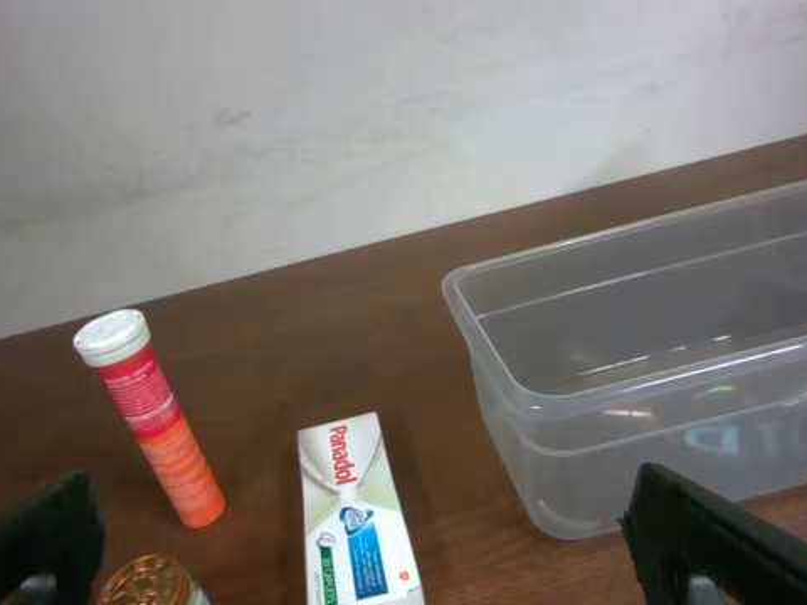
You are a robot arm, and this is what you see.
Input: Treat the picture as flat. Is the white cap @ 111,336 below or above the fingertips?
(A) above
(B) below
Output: A
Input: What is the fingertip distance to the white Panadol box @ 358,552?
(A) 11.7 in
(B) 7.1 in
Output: B
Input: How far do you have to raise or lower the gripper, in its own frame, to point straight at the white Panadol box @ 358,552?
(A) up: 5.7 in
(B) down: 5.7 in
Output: B
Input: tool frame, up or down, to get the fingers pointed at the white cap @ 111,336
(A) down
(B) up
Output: A
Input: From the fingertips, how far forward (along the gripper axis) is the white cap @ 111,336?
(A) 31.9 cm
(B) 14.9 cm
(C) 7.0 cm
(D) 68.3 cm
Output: B
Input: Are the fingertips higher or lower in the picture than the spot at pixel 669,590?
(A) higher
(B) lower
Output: A
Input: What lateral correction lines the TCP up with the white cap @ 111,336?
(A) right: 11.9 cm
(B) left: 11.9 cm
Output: B
